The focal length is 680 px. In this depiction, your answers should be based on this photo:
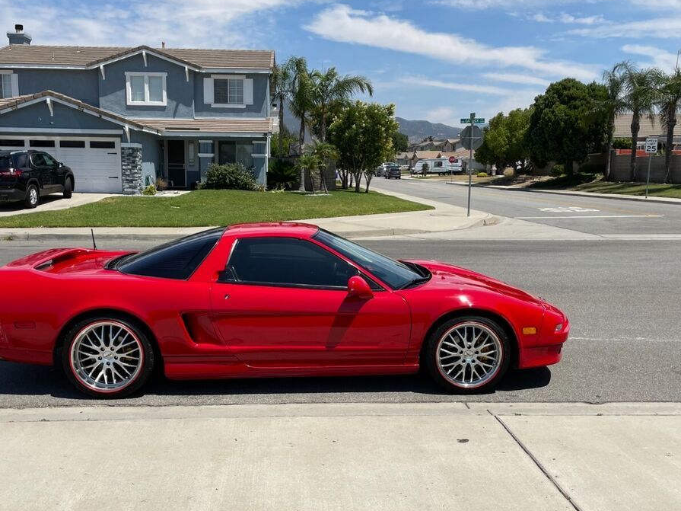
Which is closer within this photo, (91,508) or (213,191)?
(91,508)

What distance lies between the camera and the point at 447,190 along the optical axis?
45154 millimetres

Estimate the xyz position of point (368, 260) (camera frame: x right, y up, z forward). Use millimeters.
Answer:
(226, -43, 5531)

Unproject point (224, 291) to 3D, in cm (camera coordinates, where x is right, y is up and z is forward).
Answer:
(-87, -27, 502)

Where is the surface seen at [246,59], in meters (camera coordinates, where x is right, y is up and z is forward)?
(-4.68, 9.80, 33.83)

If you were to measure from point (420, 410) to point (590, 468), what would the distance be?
126 centimetres

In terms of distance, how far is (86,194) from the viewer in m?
26.7

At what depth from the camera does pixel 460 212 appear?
2439 centimetres

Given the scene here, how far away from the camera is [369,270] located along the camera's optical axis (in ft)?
17.3

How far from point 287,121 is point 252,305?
2413 inches

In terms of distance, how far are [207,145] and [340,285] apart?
28.2m

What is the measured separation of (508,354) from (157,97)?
2997 cm

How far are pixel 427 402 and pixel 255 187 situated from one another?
1067 inches

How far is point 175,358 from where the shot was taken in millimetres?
5021

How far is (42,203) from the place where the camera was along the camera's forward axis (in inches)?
909

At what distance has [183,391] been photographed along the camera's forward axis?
528 cm

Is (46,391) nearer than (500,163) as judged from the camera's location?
Yes

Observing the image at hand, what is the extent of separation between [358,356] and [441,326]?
67cm

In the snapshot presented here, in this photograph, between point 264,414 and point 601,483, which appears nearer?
point 601,483

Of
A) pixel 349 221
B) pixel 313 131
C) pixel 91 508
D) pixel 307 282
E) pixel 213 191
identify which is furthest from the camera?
pixel 313 131

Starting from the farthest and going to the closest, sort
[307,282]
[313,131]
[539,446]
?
1. [313,131]
2. [307,282]
3. [539,446]

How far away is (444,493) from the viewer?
11.9 feet

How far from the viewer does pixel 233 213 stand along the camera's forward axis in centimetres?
2018
